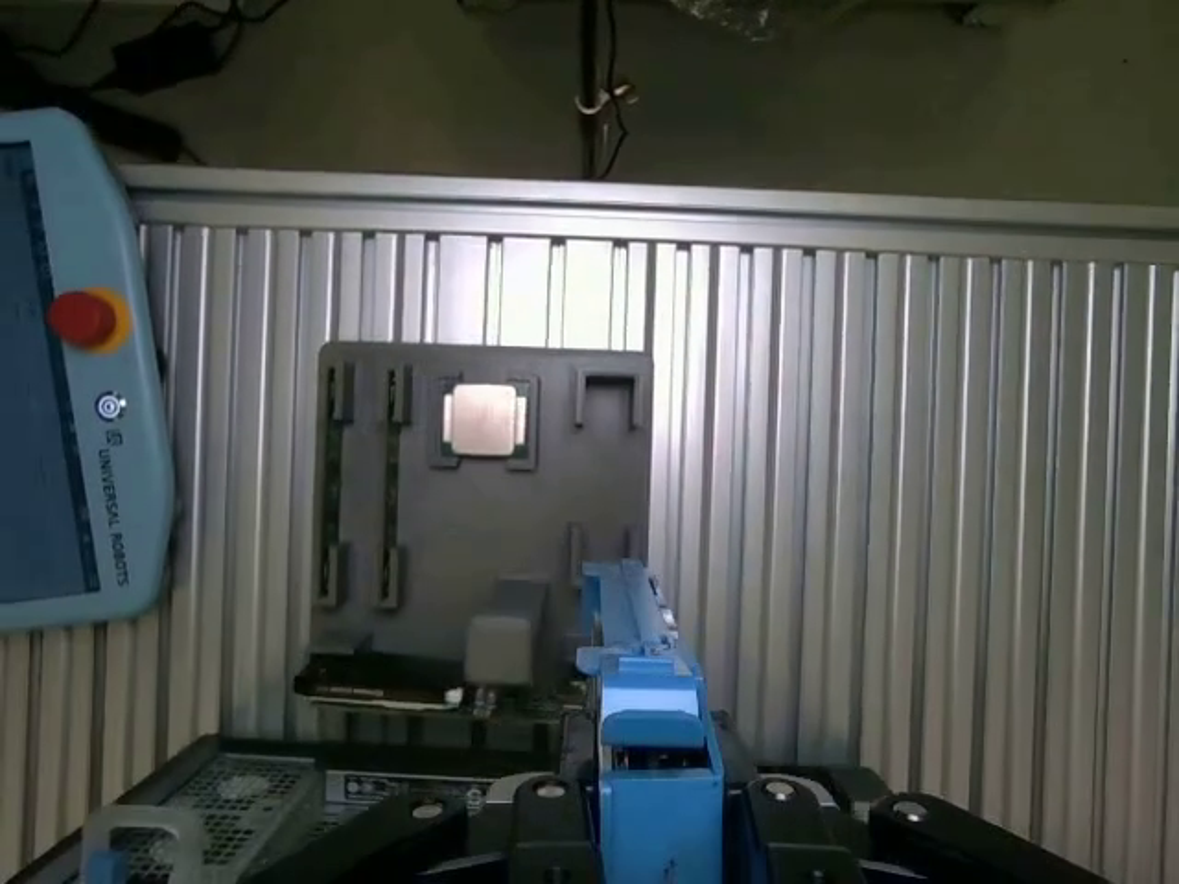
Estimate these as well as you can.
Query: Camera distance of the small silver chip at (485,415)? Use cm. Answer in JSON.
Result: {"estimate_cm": 43.3}
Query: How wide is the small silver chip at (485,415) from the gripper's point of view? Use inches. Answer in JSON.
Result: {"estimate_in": 1.9}
